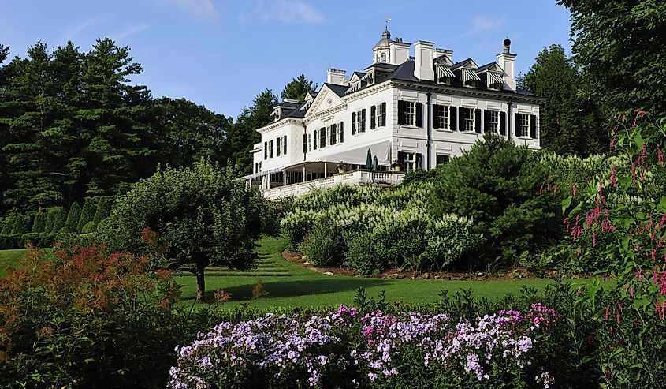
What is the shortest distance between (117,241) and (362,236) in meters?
9.05

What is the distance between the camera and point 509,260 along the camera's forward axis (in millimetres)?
22359

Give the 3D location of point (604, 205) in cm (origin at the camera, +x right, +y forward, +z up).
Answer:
(212, 553, -9)

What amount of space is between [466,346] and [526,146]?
1851cm

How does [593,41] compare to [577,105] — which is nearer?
[593,41]

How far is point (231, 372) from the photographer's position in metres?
6.56

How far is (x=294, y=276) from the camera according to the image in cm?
2036

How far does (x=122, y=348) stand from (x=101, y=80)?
49894 mm

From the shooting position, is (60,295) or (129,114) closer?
(60,295)

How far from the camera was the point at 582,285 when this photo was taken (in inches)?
225

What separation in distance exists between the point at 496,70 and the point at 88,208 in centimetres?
2524

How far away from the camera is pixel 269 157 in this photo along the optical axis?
54.3 metres

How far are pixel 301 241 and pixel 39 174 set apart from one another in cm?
3196

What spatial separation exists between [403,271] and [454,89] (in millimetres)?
21031

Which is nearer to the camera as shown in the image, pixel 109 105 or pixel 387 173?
pixel 387 173

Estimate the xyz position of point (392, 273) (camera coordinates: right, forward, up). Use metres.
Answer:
(1.75, 20.94, -2.34)

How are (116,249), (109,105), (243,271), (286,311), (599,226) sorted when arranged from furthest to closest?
1. (109,105)
2. (243,271)
3. (116,249)
4. (286,311)
5. (599,226)

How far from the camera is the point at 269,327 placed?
747cm

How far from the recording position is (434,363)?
6723 millimetres

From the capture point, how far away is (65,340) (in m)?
6.73

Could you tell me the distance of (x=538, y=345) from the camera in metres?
7.02

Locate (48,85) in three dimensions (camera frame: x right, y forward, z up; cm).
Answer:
(-2162, 5369, 827)

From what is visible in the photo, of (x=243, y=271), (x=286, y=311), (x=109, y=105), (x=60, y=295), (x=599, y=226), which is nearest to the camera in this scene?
(x=599, y=226)
